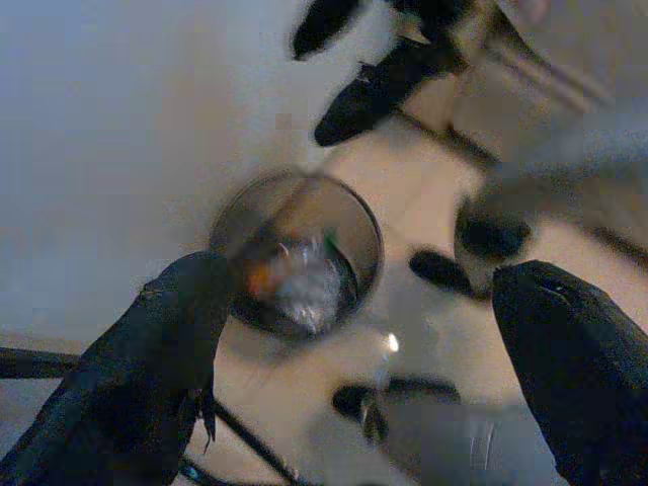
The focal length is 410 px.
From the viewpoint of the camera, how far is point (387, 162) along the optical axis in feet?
2.996

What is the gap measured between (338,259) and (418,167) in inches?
11.17

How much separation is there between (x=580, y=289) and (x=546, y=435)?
0.030 meters

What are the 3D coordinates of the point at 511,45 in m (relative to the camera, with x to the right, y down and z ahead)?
(0.300, -0.322, 0.668)

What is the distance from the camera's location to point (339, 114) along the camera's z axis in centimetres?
25.7

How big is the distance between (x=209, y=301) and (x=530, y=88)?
77.2 cm

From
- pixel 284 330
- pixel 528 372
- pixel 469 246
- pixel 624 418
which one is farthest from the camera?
pixel 284 330

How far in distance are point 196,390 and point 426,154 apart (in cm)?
90.5

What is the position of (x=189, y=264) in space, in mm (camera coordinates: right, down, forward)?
(-30, 5, 90)

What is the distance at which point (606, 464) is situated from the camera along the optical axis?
65 mm

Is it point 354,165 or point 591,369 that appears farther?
point 354,165

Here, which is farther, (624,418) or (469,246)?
(469,246)

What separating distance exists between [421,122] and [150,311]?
954mm

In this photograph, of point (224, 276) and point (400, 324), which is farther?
point (400, 324)

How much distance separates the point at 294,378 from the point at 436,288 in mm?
336

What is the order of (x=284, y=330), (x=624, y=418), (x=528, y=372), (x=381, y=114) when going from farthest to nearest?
(x=284, y=330)
(x=381, y=114)
(x=528, y=372)
(x=624, y=418)

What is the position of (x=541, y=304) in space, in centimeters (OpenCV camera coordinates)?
(4.3, 1.3, 8.4)

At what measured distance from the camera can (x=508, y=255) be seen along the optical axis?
495 millimetres

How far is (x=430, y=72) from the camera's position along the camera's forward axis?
0.230 meters

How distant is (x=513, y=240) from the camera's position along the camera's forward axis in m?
0.487

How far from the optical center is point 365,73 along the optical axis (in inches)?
9.52

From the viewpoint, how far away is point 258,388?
2.532 feet

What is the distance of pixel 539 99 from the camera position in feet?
2.320
